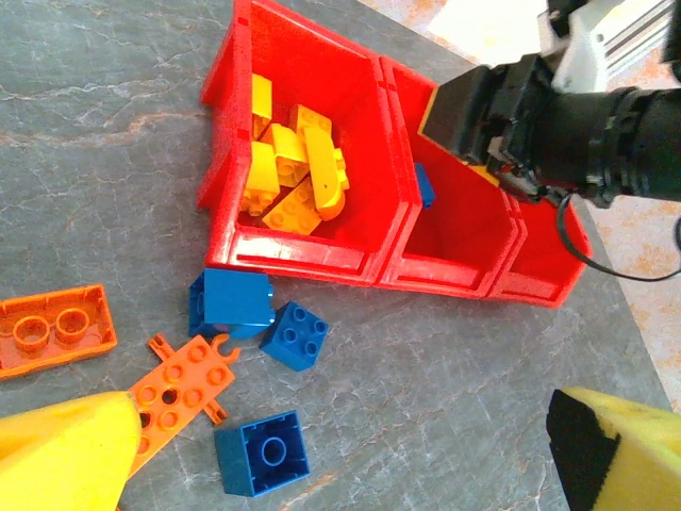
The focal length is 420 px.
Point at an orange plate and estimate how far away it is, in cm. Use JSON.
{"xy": [60, 327], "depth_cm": 19.1}
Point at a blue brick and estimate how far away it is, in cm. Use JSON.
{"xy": [261, 452], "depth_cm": 20.1}
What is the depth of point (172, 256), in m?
0.258
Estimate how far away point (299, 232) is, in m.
0.303
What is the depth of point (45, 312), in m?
0.197
